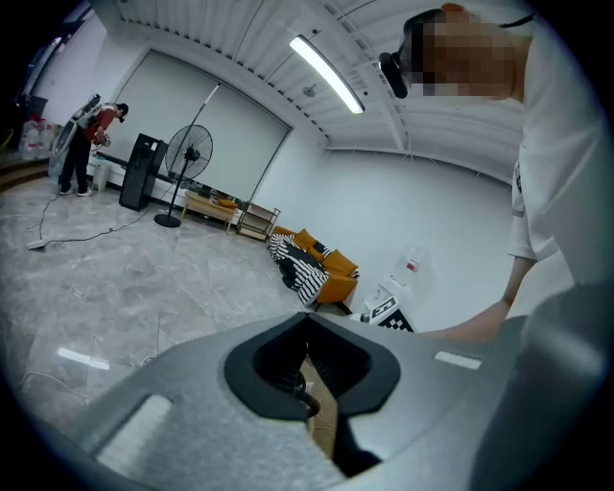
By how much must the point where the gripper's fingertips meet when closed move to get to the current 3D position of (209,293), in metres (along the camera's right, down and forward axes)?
(-0.895, 0.431, 1.037)

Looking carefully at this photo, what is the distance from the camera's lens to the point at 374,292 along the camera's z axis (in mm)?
1607

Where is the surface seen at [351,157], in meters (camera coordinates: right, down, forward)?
(1.012, -1.859, 2.846)

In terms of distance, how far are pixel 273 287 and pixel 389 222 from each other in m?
1.923

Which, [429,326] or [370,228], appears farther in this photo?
[370,228]

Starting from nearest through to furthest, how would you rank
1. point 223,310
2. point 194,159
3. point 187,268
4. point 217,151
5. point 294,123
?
1. point 223,310
2. point 187,268
3. point 194,159
4. point 217,151
5. point 294,123

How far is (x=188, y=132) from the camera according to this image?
54.17 inches

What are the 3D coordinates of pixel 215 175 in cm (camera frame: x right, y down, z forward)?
(-188.1, -137.2, 256.7)

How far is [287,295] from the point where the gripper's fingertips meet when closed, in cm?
184.8

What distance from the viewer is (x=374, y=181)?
7.604 feet

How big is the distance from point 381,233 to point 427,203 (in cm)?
80.1

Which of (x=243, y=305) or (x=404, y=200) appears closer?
(x=243, y=305)

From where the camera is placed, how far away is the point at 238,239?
8.888 feet

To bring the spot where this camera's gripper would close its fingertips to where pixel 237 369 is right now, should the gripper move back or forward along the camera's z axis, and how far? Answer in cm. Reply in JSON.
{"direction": "back", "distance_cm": 5.8}

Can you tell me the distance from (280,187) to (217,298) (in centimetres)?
281.2

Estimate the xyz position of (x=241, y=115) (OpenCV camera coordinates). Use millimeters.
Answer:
(-1317, -2585, 2237)

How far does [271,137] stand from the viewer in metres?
2.828

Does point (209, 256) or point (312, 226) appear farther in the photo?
point (312, 226)

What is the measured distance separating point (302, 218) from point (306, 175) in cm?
118.5

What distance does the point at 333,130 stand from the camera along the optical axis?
2.790 meters

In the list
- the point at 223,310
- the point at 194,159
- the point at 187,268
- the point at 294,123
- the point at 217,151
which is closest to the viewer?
the point at 223,310

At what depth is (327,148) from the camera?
3.347 meters

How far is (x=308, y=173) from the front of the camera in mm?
3570

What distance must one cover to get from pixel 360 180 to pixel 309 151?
1.601m

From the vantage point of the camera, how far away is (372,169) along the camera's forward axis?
94.84 inches

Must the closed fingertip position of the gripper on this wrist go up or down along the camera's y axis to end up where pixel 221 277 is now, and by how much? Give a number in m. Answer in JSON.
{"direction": "down", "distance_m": 0.347}

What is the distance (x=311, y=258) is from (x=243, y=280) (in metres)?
1.235
